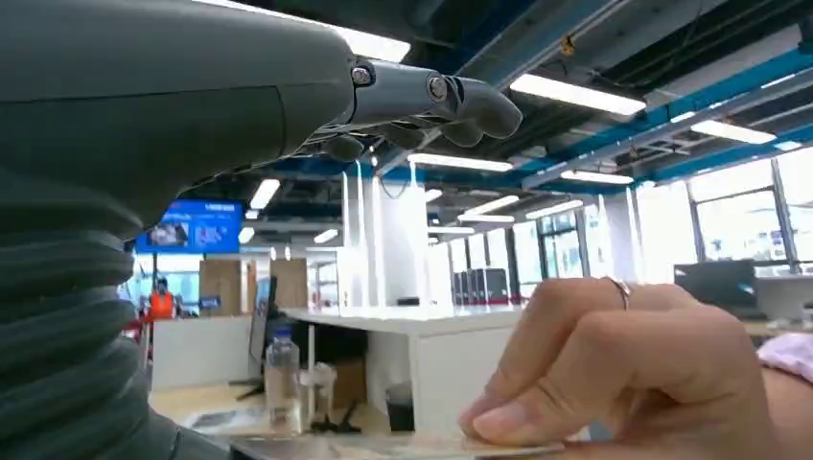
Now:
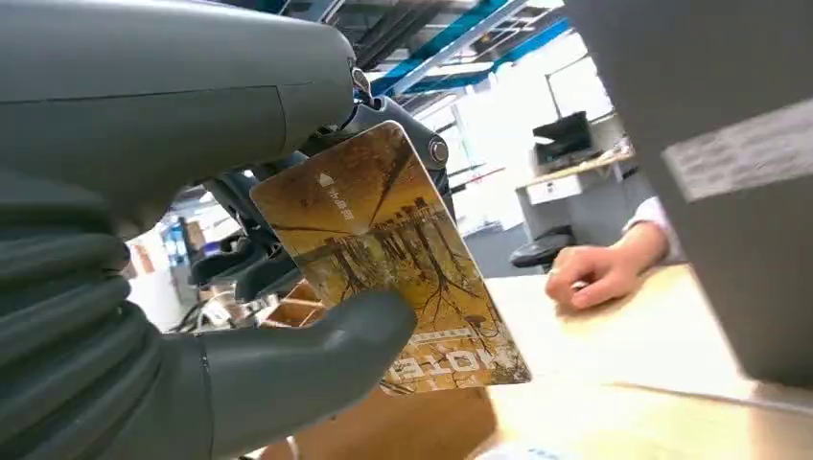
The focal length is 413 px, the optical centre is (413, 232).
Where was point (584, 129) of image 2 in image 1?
[750, 282]
